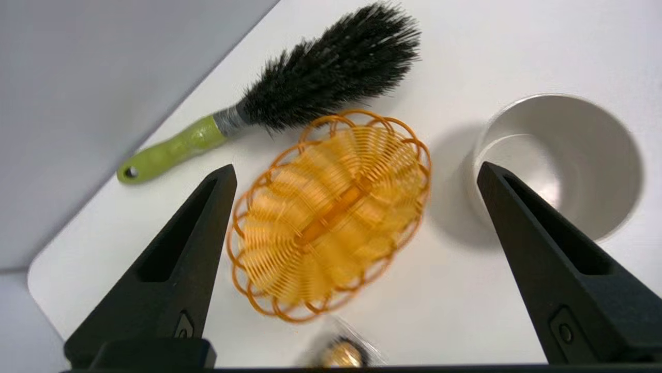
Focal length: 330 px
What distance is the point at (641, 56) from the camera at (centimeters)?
The point at (641, 56) sits about 29.6 centimeters away.
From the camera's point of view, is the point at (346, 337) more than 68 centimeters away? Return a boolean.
false
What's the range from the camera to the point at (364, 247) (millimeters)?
Its depth is about 273 millimeters.
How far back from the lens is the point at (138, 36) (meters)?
Somewhere near 0.272 meters.
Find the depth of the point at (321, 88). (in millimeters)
Somewhere near 264 millimeters.
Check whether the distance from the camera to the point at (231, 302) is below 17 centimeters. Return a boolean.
false
